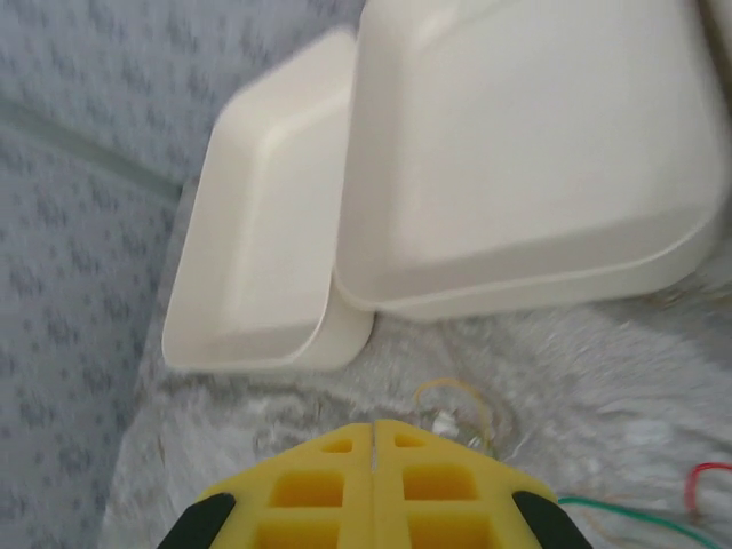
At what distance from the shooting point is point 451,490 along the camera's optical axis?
7.2cm

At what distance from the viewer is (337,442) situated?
8.2 cm

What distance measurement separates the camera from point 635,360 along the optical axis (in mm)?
273

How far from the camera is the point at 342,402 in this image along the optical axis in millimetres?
407

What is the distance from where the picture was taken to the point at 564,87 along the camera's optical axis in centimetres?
36.5

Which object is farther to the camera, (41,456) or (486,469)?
(41,456)

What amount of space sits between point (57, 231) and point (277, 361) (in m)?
0.538

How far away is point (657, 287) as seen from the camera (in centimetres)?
26.5

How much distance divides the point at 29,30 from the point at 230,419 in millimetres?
532

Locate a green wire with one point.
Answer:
[618,508]

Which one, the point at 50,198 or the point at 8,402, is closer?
the point at 8,402

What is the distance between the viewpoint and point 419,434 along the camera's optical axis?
84 mm

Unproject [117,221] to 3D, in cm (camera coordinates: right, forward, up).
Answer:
(-43.0, 76.2, 9.2)

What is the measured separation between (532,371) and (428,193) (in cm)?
18.9

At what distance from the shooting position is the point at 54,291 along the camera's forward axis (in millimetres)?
666

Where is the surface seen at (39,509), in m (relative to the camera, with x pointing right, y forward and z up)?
(-0.445, 0.601, -0.318)

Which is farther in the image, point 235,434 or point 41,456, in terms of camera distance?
point 41,456

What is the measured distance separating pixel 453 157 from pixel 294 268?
216mm
